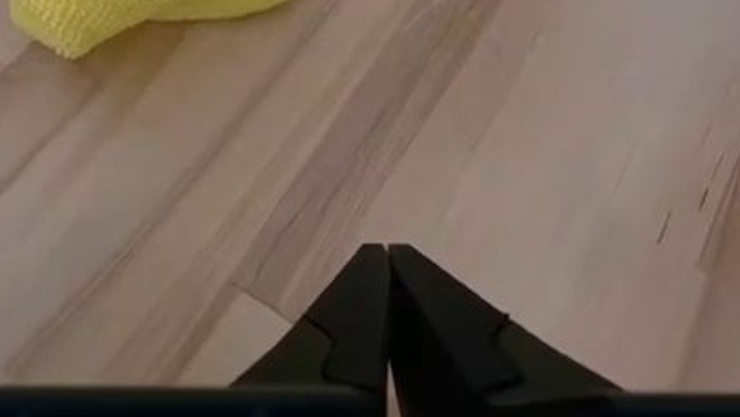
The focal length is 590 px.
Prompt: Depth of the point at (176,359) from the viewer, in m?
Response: 0.163m

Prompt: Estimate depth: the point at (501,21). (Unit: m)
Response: 0.221m

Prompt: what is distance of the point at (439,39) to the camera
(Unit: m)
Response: 0.213m

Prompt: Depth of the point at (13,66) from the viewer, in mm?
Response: 171mm

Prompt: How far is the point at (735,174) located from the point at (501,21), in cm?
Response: 10.5cm

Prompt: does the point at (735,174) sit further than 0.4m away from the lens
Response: no

